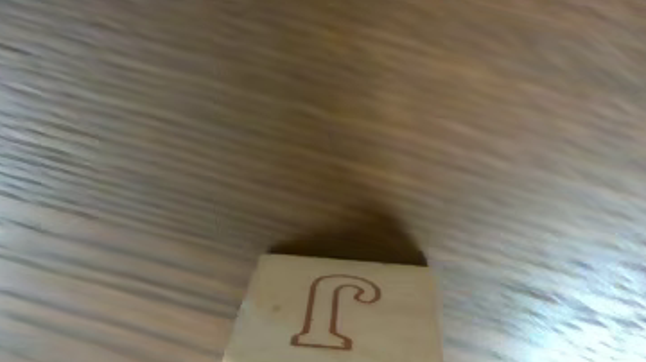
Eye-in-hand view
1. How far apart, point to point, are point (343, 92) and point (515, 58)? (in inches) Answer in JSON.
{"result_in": 1.0}
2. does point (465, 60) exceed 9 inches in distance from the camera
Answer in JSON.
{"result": false}
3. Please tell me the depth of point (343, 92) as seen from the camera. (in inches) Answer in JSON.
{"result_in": 3.6}
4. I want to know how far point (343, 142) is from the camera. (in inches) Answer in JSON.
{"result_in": 3.8}
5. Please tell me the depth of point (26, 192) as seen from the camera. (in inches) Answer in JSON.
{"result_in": 4.1}
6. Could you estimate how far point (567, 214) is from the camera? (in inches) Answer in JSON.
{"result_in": 3.8}
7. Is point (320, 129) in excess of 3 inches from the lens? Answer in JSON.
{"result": true}
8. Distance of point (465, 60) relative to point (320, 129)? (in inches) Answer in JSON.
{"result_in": 1.0}
